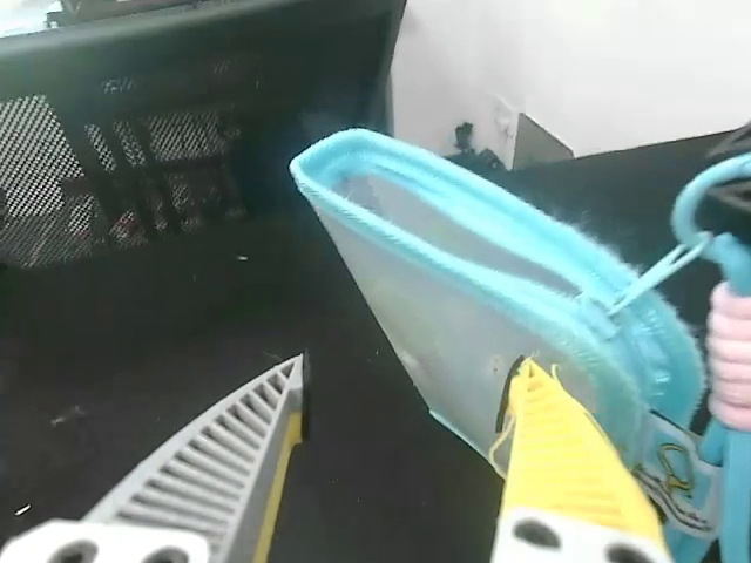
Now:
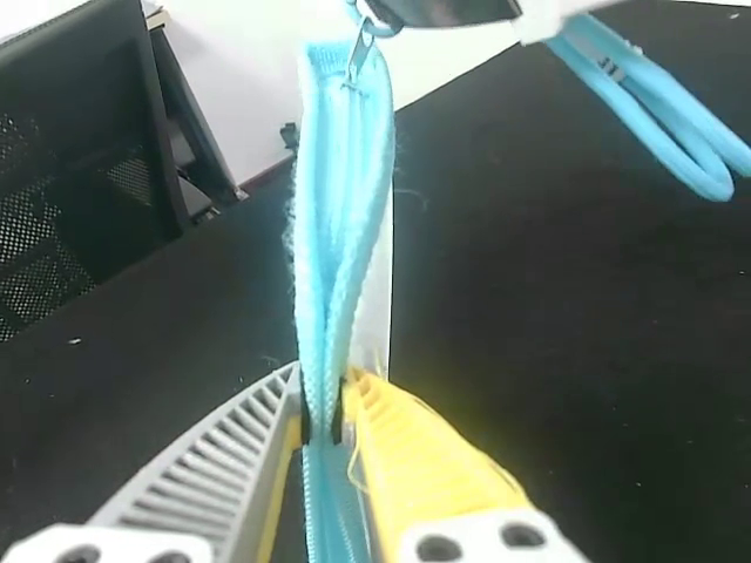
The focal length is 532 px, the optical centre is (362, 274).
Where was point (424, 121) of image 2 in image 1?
[608, 186]
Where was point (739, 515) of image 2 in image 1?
out of view
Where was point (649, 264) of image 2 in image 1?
out of view
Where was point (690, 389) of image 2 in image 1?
out of view
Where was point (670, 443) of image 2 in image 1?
out of view
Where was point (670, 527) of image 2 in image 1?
out of view
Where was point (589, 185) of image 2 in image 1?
out of view
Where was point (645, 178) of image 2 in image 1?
out of view
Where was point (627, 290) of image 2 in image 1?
out of view
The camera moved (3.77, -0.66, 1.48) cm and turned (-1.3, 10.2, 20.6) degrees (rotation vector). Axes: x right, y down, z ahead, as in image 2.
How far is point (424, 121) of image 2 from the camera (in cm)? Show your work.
Match in image 1: (608, 186)
Lens distortion: small
Corrected for the turn = (608, 186) rotated by (1.3, -10.2, -20.6) degrees = (458, 118)
Parallax in x = 458 - 424 = 34 px
Pixels from centre = 458 - 362 = 96 px
Depth = (focal length × move right - pixels from centre × move ahead) / parallax = (532 × 3.77 - 96 × 1.48) / 34 = (2005.64 - 142.08) / 34 = 1863.56 / 34 = 54.8 cm
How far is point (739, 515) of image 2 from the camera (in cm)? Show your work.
Match in image 1: out of view, so can't triangulate
Depth ≈ 23.4 cm
